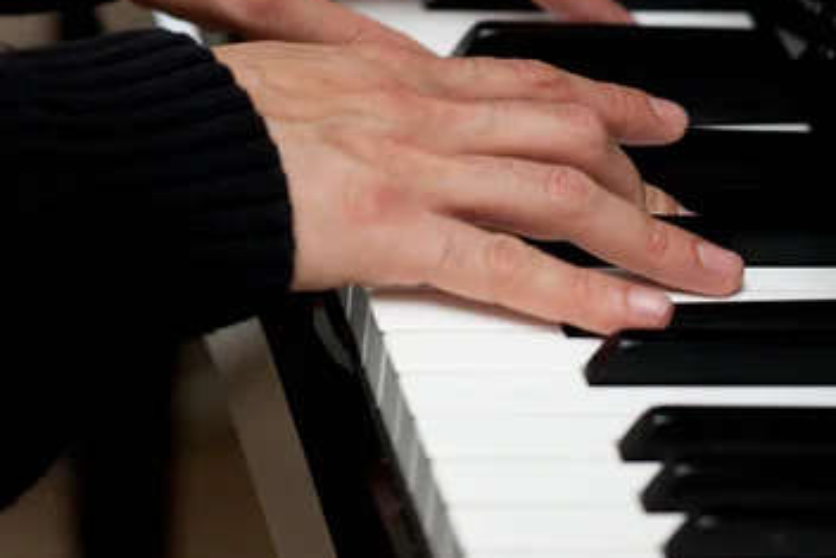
### Could you work out the distance between the black piano key at (663, 65) and the white piano key at (502, 319)? Round it. Reply in plain English.
0.13 meters or so.

### How far is the white piano key at (502, 319) from me, looking through this camera? Round it. Reply in plain English.
Close to 0.91 meters.

### please estimate depth for the spot at (670, 297)
Round it. Reply in plain English.
About 0.92 meters.

### Could you estimate how far the black piano key at (663, 65) is from the camera? Round it. Reply in plain English.
Roughly 1.01 meters from the viewpoint.

### what depth is the spot at (179, 100) at
Round it. Reply in plain English.
0.93 meters from the camera.

### Is the spot at (302, 544) at less than 0.7 meters from the camera?
Nope

### Estimate depth: the spot at (36, 122). Round it. Reply in plain English.
0.91 meters from the camera.

### Estimate how far the spot at (36, 122) lies from the spot at (179, 100) in the physical scene. Round it. Reply in plain English.
Approximately 0.04 meters.

